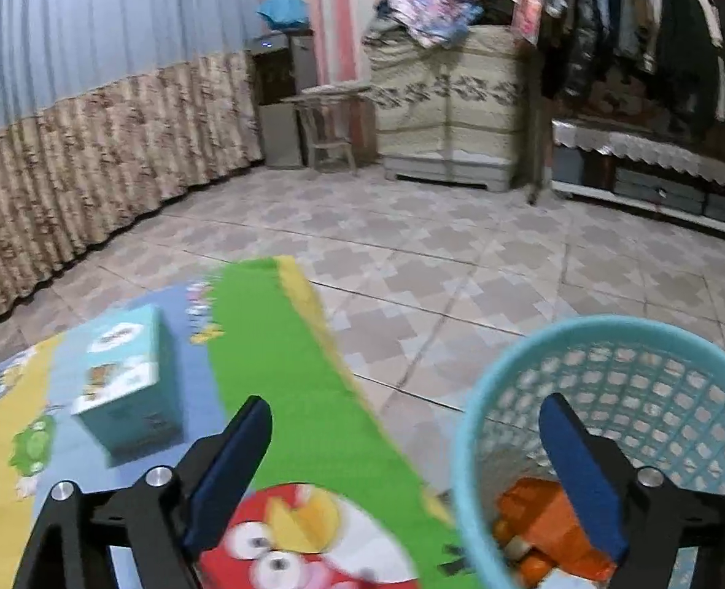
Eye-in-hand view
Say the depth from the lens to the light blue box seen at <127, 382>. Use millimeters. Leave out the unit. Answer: 208
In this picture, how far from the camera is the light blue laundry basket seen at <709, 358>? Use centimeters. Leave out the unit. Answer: 19.2
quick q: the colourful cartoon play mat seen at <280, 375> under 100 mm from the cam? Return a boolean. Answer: False
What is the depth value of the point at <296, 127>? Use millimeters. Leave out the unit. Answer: 2441
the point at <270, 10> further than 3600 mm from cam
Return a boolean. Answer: False
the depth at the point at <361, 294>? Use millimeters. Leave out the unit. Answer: 1195
